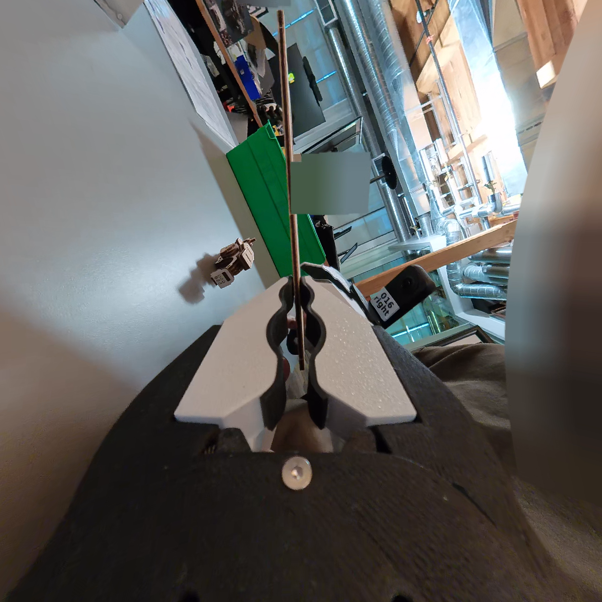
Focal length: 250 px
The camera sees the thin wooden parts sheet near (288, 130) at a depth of 11.6 centimetres.
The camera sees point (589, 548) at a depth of 15.7 centimetres.
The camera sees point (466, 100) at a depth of 340.9 centimetres.
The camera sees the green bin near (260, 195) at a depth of 49.7 centimetres.
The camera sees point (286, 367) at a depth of 31.7 centimetres.
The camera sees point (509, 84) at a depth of 204.0 centimetres.
